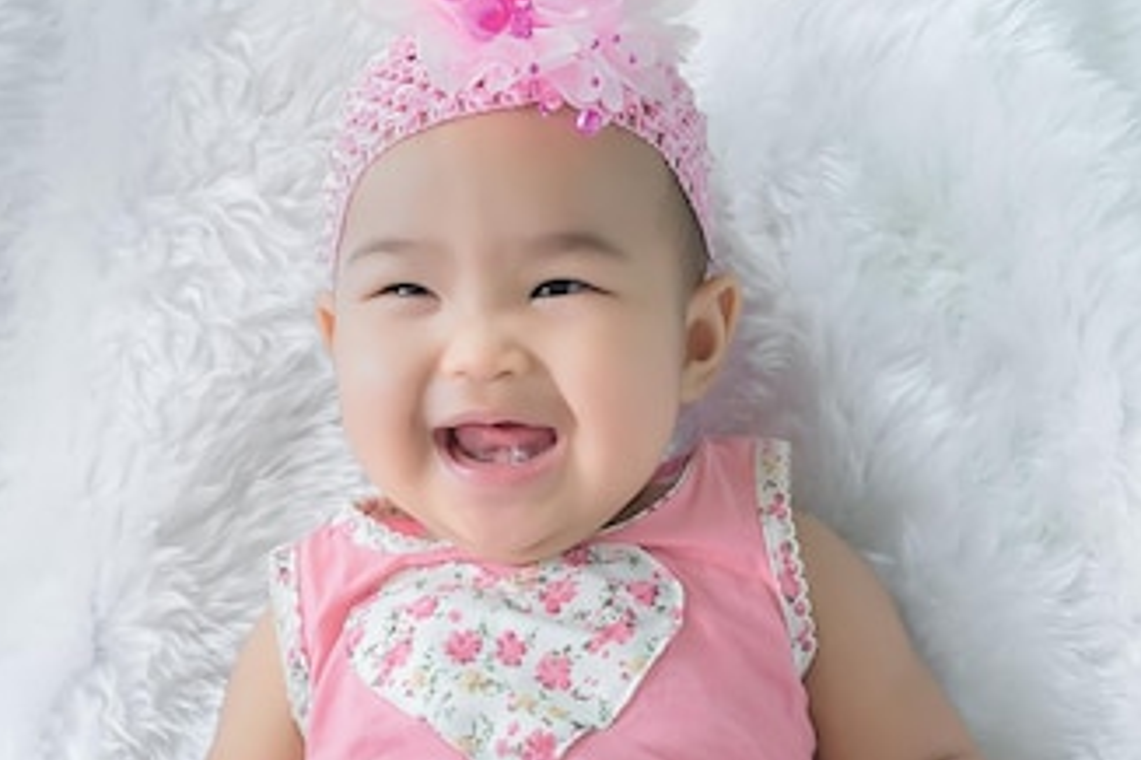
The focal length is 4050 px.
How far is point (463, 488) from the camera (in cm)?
144.2
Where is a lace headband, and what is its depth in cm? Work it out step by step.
Pixel: (530, 40)
Opposite edges: (362, 71), (687, 29)
Size in pixels = sqrt((687 - 362)^2 + (71 - 29)^2) = 328 px
Physical size: about 11.8 cm
Distance from the camera = focal length * physical size / size in pixels = 4050 * 11.8 / 328 = 145.7 cm
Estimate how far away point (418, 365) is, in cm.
144.3
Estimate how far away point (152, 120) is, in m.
1.583
